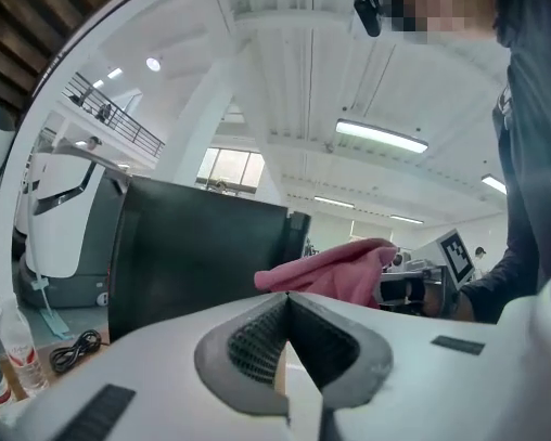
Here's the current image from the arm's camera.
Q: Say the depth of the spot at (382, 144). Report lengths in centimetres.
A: 210.1
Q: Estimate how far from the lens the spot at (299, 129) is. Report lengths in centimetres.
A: 239.2
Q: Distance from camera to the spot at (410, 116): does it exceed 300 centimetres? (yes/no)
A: No.
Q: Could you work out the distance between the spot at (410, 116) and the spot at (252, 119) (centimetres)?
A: 208.2
